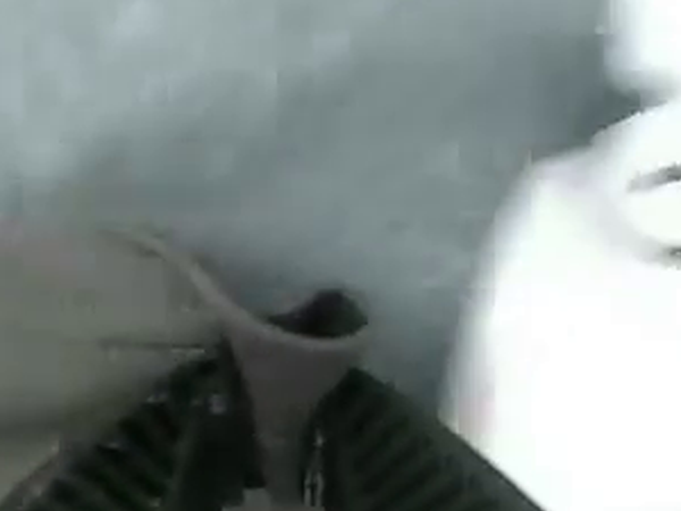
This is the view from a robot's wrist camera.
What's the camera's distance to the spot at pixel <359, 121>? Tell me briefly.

Roughly 6.5 in.

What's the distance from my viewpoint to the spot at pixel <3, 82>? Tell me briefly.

6.4 in from the camera.

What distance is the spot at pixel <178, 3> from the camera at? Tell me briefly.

About 6.2 in from the camera.

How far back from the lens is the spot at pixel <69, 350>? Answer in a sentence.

That's 6.7 in.

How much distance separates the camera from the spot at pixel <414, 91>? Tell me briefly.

Depth: 6.4 in.

